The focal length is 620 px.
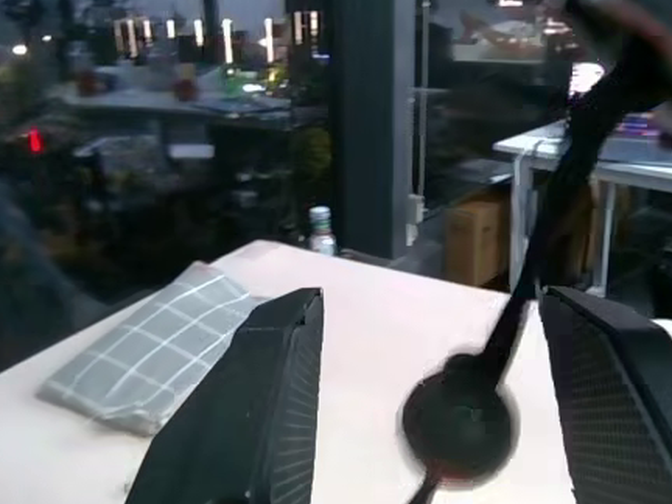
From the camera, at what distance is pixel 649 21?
8.7 cm

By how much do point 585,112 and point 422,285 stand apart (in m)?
0.664

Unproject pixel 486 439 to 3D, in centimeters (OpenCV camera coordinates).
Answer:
(2.6, 3.3, 10.5)

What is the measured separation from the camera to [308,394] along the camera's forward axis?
3.63 inches

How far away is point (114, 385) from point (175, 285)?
15.7 centimetres

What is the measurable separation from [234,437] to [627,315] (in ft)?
0.188

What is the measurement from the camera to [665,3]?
0.280ft

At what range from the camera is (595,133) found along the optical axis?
0.100m

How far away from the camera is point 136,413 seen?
1.654ft

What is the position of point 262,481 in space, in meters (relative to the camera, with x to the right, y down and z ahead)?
(-0.007, 0.023, 0.062)

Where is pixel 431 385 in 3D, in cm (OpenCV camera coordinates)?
(1.8, 2.5, 11.3)

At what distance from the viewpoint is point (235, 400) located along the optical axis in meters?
0.071

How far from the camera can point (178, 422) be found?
0.069 metres

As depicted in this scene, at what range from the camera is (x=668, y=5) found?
8.5cm

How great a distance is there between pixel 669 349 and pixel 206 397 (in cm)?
5.7

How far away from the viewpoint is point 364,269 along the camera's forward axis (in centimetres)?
80.6
